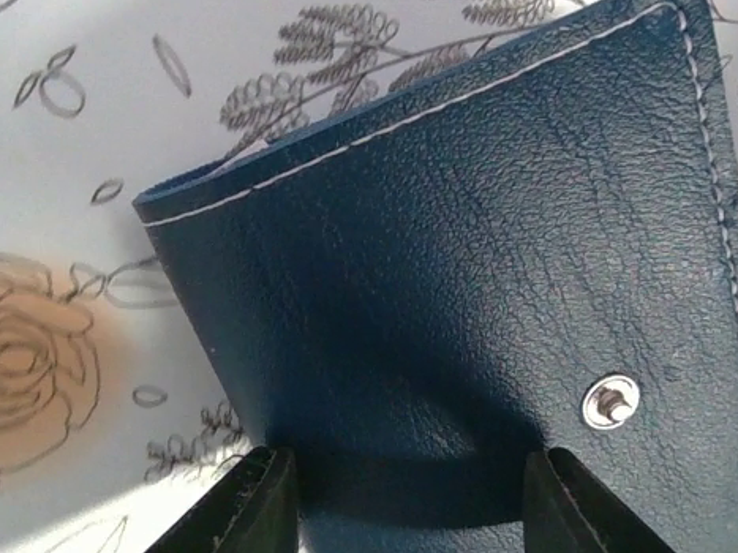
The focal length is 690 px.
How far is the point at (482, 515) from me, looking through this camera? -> Approximately 100 mm.
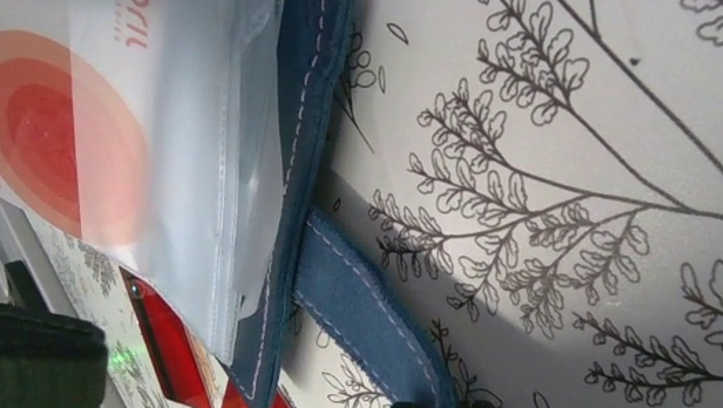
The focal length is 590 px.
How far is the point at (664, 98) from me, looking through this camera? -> Approximately 57 mm.
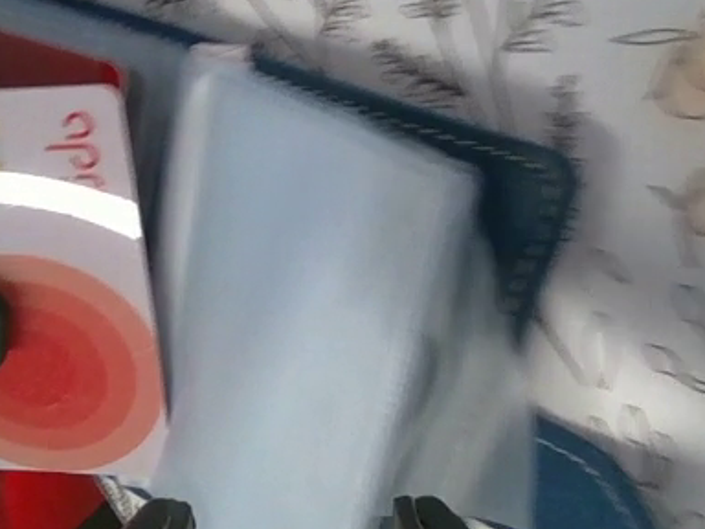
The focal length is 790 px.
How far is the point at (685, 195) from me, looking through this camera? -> Approximately 112 mm.
